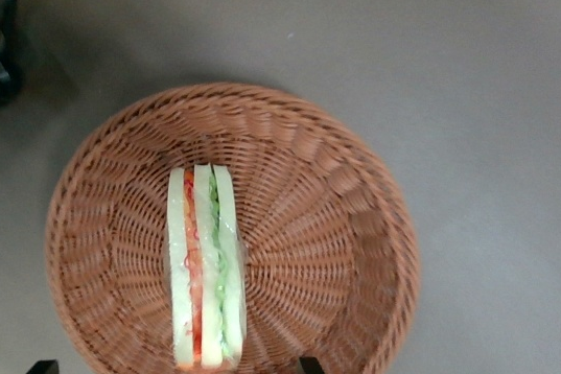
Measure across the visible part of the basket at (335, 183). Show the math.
Real size ≈ 29.1 cm
Edge pixels: (73, 341), (390, 174)
Size in the image = √((390 − 73)² + (341 − 174)²) = 358 px
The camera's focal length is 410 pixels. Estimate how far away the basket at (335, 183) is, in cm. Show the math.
Depth = focal length × real size ÷ size in the image = 410 × 29.1 ÷ 358 = 33.3 cm
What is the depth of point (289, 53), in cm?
31.6
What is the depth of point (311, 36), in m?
0.31
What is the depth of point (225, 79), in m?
0.33
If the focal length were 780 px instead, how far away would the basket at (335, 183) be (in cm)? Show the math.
Depth = focal length × real size ÷ size in the image = 780 × 29.1 ÷ 358 = 63.4 cm
